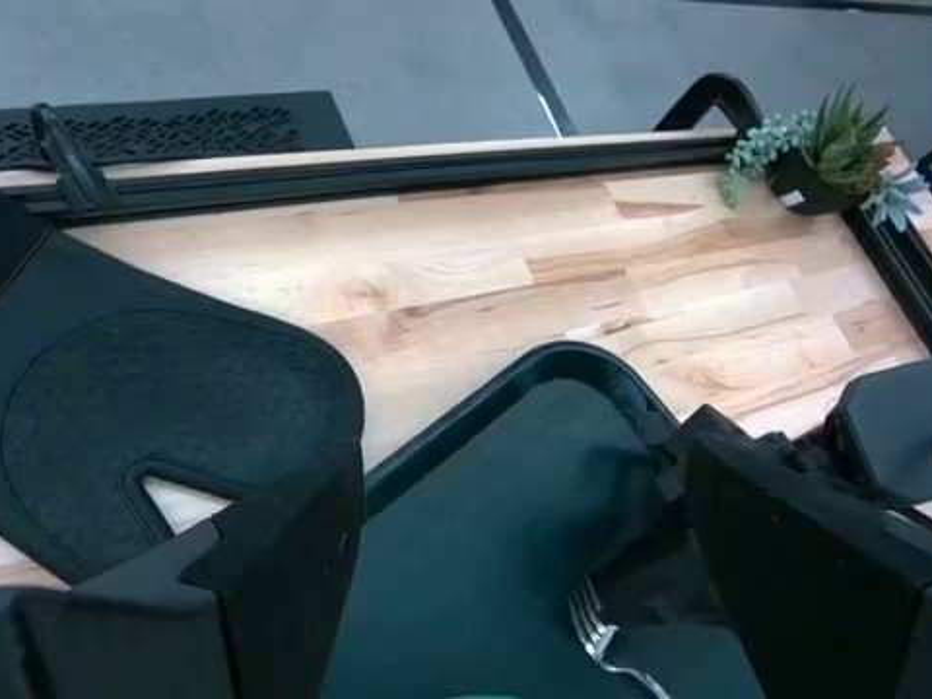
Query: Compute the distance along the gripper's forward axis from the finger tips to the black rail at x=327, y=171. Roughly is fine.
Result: Around 0.39m
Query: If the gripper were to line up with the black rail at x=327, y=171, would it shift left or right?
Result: Left
